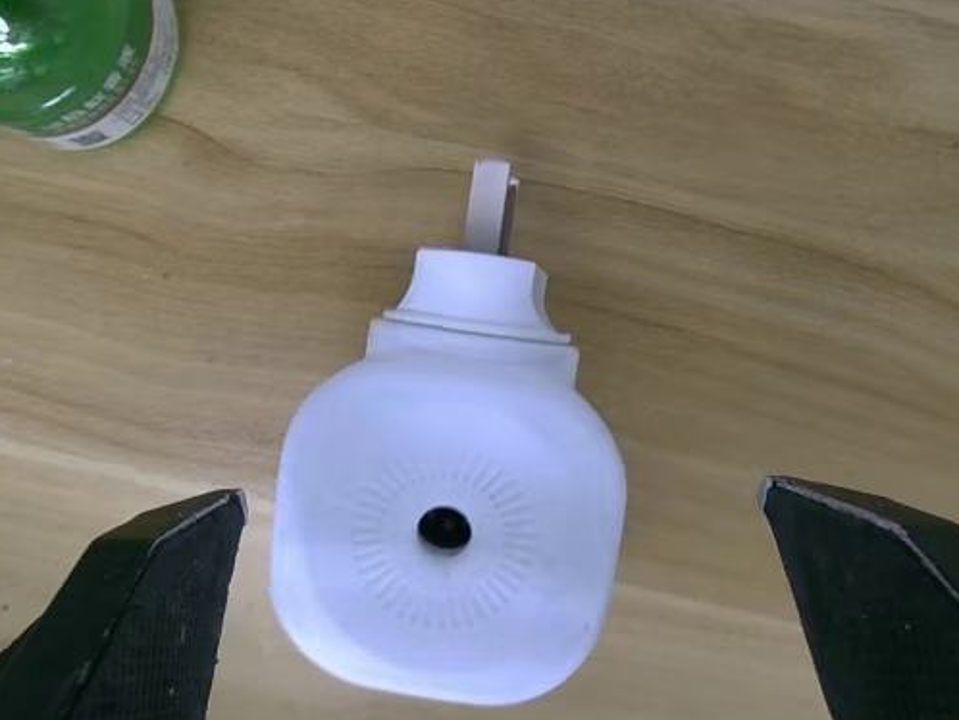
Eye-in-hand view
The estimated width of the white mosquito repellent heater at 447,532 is forty-five millimetres.
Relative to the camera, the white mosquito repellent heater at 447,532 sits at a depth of one hundred seven millimetres.
